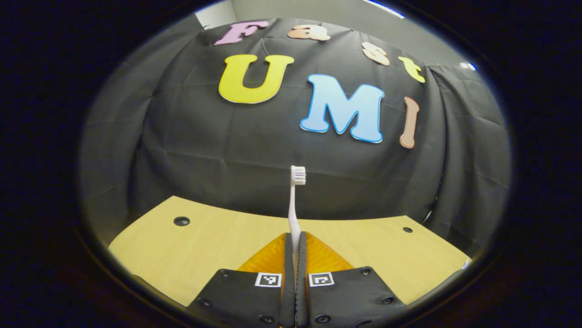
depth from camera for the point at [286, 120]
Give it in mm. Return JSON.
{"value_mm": 499}
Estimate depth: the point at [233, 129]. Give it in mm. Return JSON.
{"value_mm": 487}
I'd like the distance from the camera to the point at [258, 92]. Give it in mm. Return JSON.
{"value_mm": 465}
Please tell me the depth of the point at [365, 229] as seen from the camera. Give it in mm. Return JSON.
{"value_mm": 470}
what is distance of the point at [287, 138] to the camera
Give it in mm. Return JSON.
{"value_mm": 512}
